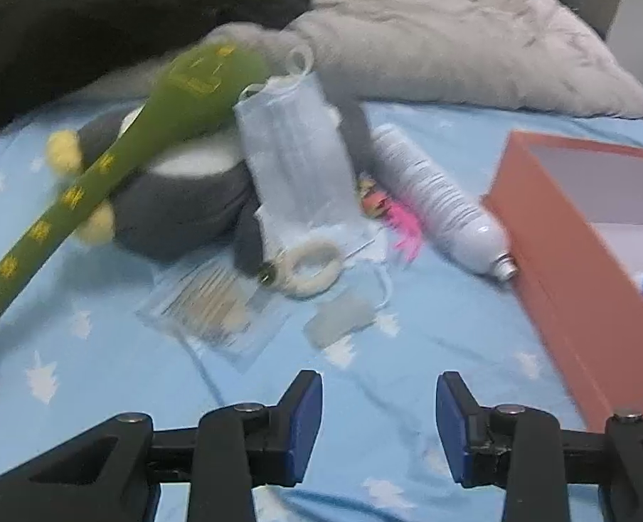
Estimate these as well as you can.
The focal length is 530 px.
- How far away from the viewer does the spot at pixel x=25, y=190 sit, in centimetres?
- 50.5 centimetres
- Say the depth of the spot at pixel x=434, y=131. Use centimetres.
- 71.8 centimetres
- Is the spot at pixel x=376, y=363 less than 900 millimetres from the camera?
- yes
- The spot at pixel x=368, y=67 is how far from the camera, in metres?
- 0.715 metres
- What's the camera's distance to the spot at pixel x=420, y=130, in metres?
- 0.712 metres
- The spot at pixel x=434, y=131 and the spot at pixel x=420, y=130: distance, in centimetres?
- 2.1 centimetres
